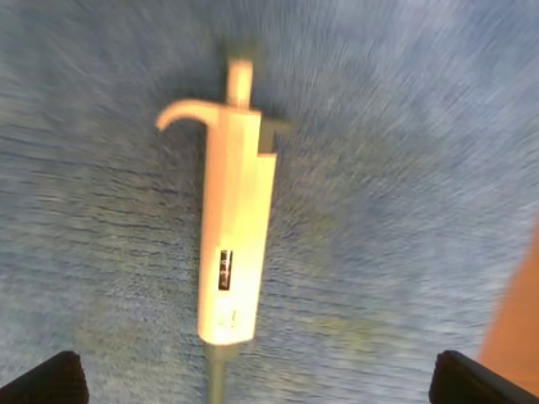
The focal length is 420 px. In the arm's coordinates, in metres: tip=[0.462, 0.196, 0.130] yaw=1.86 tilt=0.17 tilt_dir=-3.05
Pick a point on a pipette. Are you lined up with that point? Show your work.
Pipette: at (235, 230)
Spot straight below the gripper: (256, 226)
Offset right in the picture ≈ -0.010 m
Offset up in the picture ≈ -0.001 m
Picture right, in the arm's axes = (cos(yaw), sin(yaw)) = (cos(1.86), sin(1.86)) = (-0.285, 0.958)
Picture up, in the arm's axes = (-sin(yaw), cos(yaw)) = (-0.958, -0.285)
Move = offset right * picture right + offset up * picture up = -0.010 * (-0.285, 0.958) + (-0.001) * (-0.958, -0.285) = (0.004, -0.009) m
Goal = tip + move = (0.462, 0.196) + (0.004, -0.009) = (0.466, 0.187) m
Distance to move = sqrt(0.004^2 + (-0.009)^2) = 0.010 m
Lined up (within 0.02 m)? 0.010 < 0.02, so yes
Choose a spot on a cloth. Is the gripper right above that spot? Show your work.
Cloth: at (425, 185)
Spot straight below the gripper: (256, 226)
Offset right in the picture ≈ 0.089 m
Offset up in the picture ≈ 0.017 m
Picture right, in the arm's axes = (cos(yaw), sin(yaw)) = (cos(1.86), sin(1.86)) = (-0.285, 0.958)
Picture up, in the arm's axes = (-sin(yaw), cos(yaw)) = (-0.958, -0.285)
Move = offset right * picture right + offset up * picture up = 0.089 * (-0.285, 0.958) + 0.017 * (-0.958, -0.285) = (-0.042, 0.080) m
Goal = tip + move = (0.462, 0.196) + (-0.042, 0.080) = (0.420, 0.276) m
Distance to move = sqrt((-0.042)^2 + 0.080^2) = 0.090 m
Lined up (within 0.02 m)? 0.090 >= 0.02, so no
